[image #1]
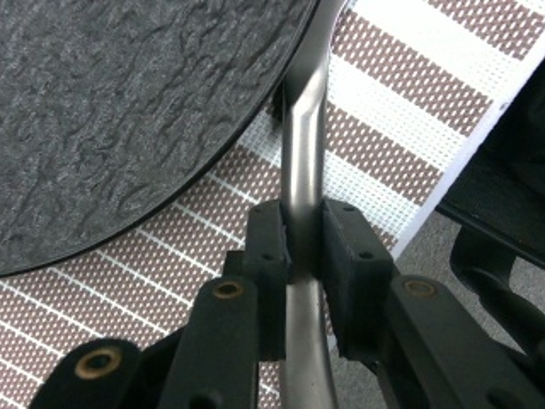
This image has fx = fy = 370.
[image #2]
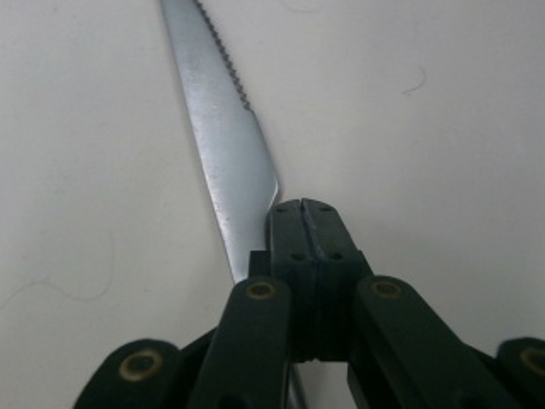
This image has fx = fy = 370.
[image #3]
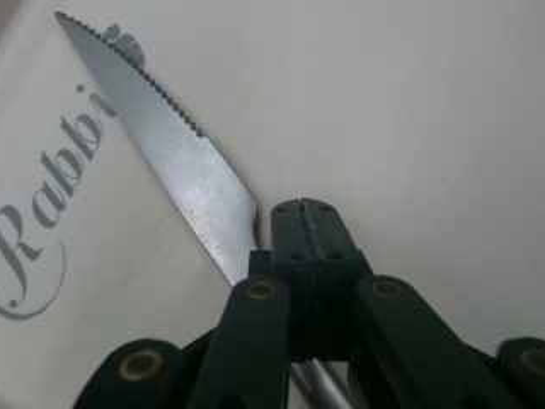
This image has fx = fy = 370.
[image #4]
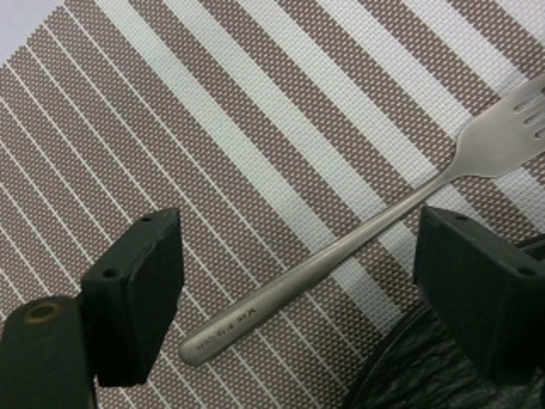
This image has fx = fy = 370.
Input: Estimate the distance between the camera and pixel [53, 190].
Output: 16.6 cm.
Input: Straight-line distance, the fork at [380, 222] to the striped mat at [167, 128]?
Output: 9.6 cm.
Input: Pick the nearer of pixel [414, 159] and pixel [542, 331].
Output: Pixel [542, 331].
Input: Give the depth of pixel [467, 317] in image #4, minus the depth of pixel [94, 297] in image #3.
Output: -4.0 cm.
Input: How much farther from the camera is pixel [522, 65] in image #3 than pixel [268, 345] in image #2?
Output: 6.4 cm.
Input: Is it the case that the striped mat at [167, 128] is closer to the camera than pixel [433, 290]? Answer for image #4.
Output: No.
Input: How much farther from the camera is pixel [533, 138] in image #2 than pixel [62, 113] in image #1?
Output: 3.3 cm.
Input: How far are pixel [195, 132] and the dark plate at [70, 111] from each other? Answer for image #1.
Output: 3.3 cm.
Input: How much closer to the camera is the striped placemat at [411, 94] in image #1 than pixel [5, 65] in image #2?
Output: 2.5 cm.
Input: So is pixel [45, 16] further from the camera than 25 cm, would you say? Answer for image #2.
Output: No.
